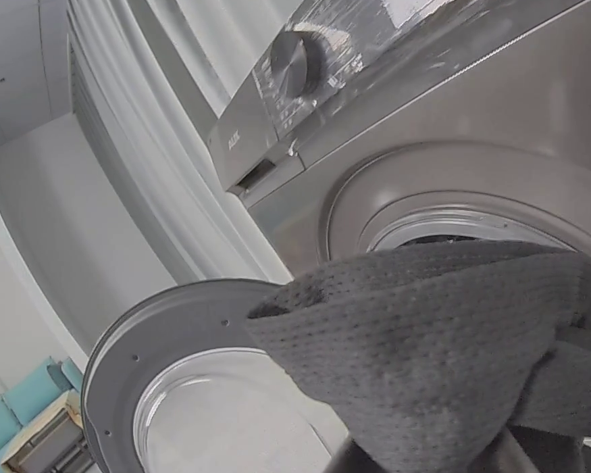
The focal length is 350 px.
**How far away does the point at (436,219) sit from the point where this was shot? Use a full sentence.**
The range from the camera to the point at (436,219) is 28.4 centimeters.

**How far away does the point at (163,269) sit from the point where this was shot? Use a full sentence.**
The range from the camera to the point at (163,269) is 424.4 centimeters.

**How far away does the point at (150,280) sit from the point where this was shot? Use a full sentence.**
The range from the camera to the point at (150,280) is 417.9 centimeters.

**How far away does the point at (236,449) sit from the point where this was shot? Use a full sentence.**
The range from the camera to the point at (236,449) is 42.7 centimeters.

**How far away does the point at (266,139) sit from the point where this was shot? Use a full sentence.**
The range from the camera to the point at (266,139) is 38.4 centimeters.

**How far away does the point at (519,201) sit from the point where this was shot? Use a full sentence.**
The range from the camera to the point at (519,201) is 21.9 centimeters.

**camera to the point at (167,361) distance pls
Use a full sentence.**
Relative to the camera, the point at (167,361) sits at a depth of 46.5 centimeters.

